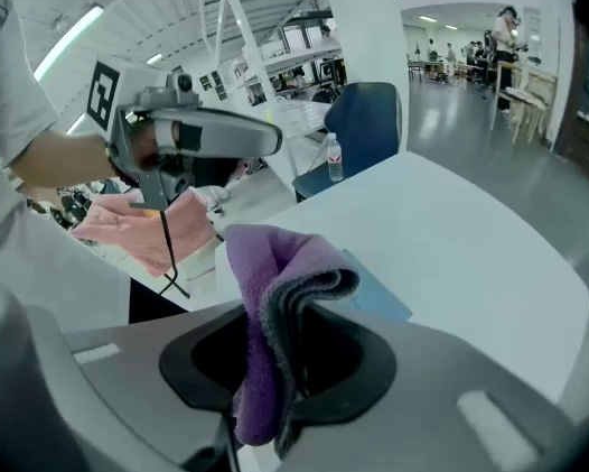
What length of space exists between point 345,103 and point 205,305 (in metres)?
1.510

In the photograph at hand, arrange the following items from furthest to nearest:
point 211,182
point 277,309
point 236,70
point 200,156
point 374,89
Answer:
point 236,70 → point 374,89 → point 211,182 → point 200,156 → point 277,309

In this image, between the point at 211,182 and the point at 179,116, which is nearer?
the point at 179,116

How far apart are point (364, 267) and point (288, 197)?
4.588ft

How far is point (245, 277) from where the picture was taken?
104mm

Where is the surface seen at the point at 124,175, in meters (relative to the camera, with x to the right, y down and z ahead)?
(-0.189, -0.063, 0.128)

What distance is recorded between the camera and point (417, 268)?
9.71 inches

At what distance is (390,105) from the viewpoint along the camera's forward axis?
523 mm

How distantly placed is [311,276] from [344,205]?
1.010 ft

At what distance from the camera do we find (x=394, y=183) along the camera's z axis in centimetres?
37.0

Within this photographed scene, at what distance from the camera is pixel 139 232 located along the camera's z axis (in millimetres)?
672

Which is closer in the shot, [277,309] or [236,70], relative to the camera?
[277,309]

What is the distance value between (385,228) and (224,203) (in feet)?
6.001

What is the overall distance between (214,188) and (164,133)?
1910mm

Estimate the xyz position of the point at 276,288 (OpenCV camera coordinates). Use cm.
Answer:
(-0.9, 2.7, 8.6)

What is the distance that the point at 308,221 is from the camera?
14.46 inches

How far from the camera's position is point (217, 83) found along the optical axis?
127.41 inches

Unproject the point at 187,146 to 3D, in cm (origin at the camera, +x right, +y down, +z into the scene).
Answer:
(-8.3, -6.9, 10.5)

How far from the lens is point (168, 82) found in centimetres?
9.3

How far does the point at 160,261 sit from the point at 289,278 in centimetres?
112.6

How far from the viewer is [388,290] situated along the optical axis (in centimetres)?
23.9

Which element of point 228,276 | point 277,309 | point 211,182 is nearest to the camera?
point 277,309

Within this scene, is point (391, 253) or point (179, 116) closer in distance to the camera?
point (179, 116)
